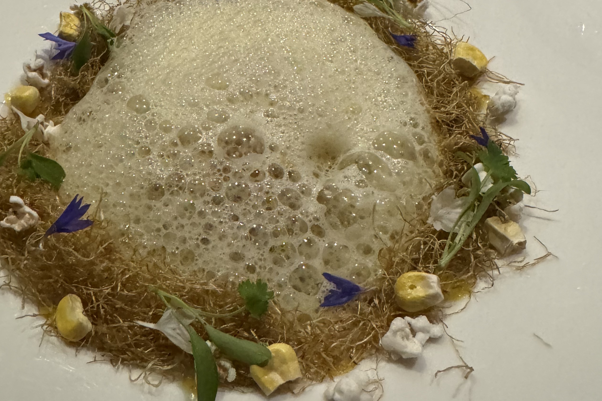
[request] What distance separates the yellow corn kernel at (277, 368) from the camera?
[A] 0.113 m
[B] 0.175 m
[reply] B
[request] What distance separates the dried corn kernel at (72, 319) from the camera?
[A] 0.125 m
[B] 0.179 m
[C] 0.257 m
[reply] B
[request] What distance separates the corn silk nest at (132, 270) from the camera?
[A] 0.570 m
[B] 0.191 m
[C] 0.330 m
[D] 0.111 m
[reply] B
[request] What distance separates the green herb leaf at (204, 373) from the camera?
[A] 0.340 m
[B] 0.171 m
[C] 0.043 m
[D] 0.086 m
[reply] B
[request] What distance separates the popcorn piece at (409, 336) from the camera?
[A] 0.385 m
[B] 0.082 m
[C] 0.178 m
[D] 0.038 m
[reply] C
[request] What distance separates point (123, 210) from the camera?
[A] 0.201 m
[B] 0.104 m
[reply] A
